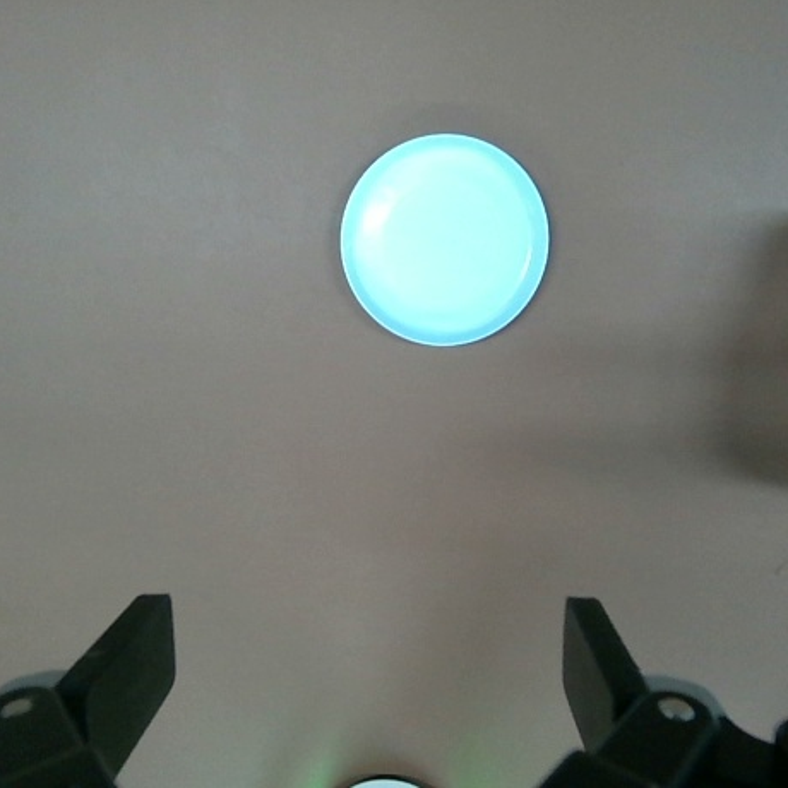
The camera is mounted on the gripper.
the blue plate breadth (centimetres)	18
